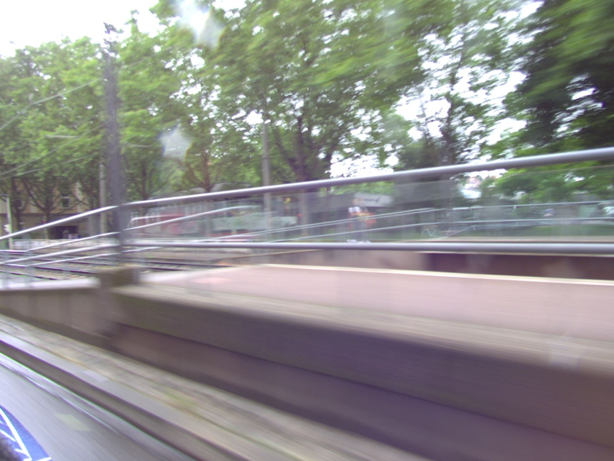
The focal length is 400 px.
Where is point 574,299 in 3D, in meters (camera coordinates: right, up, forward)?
(2.13, -0.53, 3.06)

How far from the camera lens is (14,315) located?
21.3 feet

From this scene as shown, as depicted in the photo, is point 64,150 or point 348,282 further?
point 64,150

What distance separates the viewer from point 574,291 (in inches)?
132

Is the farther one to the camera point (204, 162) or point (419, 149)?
point (204, 162)

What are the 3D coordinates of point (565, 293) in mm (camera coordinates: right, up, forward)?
(2230, -528, 3322)

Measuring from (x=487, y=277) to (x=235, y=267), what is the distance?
9989mm

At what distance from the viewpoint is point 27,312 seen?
622 centimetres

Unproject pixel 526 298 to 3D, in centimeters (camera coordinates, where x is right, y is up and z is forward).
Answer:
(184, -55, 324)

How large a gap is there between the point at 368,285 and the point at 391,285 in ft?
0.92

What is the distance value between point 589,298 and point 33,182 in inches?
2070

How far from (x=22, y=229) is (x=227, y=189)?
143 ft

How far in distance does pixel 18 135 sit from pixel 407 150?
38592 millimetres

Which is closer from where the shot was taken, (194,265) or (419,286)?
(194,265)

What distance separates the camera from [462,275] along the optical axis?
11069 mm

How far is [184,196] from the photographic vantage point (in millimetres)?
36439

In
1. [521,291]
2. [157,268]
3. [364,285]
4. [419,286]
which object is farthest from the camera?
[157,268]

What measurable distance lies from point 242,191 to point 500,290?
3538cm

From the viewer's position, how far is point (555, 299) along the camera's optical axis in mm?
3196

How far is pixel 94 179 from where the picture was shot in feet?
133

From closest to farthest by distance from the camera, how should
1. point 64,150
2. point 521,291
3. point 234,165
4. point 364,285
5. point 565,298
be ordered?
point 565,298
point 521,291
point 364,285
point 64,150
point 234,165

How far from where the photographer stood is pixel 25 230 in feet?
206

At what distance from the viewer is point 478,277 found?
35.3 ft
